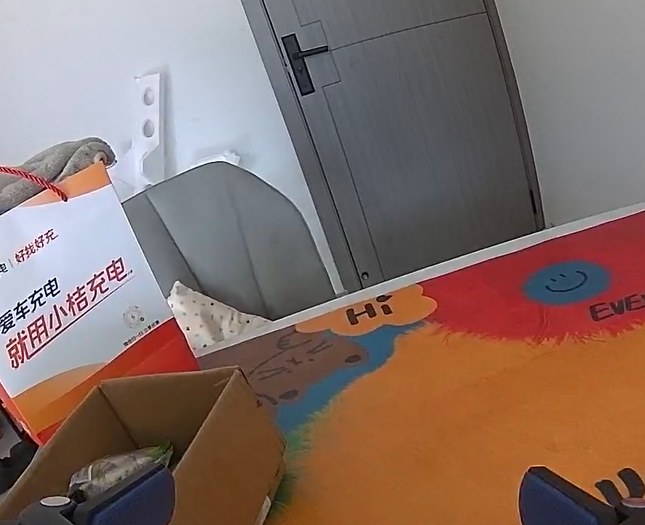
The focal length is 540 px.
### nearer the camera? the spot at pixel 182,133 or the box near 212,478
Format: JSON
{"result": "box near 212,478"}

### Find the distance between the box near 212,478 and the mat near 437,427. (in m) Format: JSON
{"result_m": 0.182}

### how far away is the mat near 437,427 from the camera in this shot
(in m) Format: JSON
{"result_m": 0.397}

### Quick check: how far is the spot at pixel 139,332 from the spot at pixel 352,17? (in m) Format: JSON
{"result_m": 1.619}

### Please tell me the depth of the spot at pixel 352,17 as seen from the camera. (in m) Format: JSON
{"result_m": 1.819}

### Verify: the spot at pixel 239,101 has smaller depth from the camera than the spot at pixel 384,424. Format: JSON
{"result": false}

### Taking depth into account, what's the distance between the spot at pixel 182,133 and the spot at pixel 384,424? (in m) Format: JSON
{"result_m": 1.716}

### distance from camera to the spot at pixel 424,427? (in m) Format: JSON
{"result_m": 0.402}

